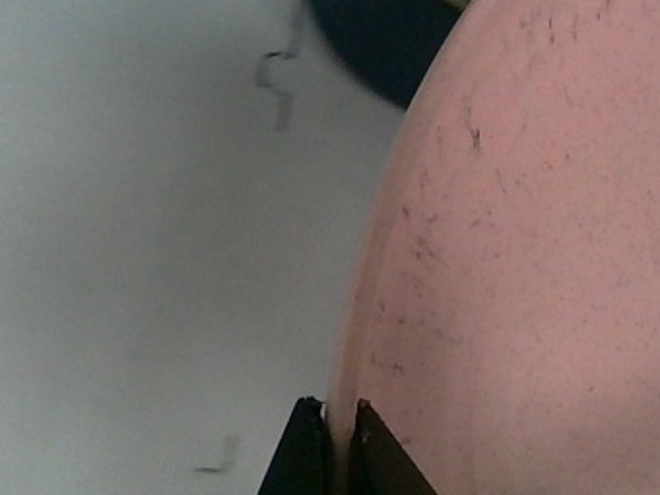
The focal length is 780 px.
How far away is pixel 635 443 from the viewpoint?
0.141 metres

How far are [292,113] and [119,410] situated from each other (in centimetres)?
15.4

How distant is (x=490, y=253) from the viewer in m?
0.128

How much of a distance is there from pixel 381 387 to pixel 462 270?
23 millimetres

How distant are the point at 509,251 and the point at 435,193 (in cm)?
1.8

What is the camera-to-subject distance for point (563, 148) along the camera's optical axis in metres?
0.137

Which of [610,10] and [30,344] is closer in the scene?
[610,10]

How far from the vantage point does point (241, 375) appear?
313 mm

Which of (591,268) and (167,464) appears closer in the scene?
(591,268)

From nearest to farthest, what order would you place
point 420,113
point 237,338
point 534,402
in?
1. point 420,113
2. point 534,402
3. point 237,338

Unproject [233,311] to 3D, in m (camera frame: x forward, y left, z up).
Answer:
(0.320, 0.040, -0.027)

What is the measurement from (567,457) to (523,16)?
73mm

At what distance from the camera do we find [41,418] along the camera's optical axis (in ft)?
0.940

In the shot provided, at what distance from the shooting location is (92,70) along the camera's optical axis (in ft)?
1.101

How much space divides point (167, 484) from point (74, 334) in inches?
2.71

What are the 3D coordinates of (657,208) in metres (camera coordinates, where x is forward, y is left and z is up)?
(0.147, -0.059, 0.007)

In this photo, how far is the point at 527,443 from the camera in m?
0.131

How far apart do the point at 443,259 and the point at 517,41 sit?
0.038m

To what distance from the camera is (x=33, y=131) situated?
32.0 cm

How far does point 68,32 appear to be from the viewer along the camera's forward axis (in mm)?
338

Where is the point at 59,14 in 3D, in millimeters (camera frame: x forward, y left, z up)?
(339, 123, 106)

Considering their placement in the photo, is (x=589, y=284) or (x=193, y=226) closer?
(x=589, y=284)

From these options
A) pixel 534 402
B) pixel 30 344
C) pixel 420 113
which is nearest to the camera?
pixel 420 113
